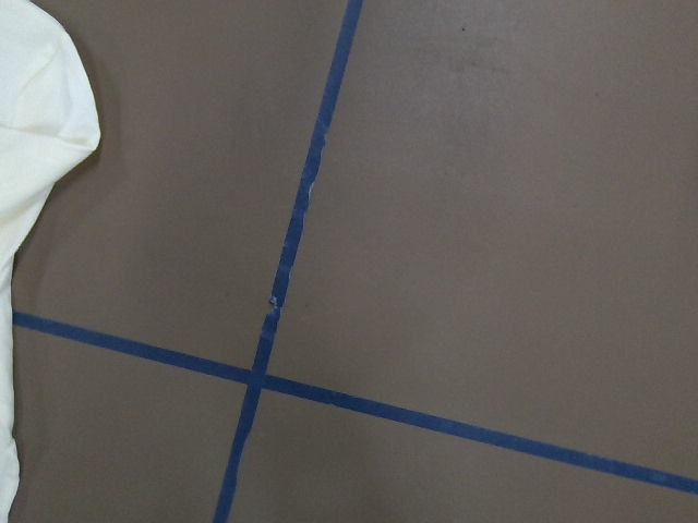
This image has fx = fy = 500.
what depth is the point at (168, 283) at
I'd say 13.5 inches.

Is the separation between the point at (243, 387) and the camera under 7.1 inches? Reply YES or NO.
NO

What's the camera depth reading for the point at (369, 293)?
About 13.4 inches.

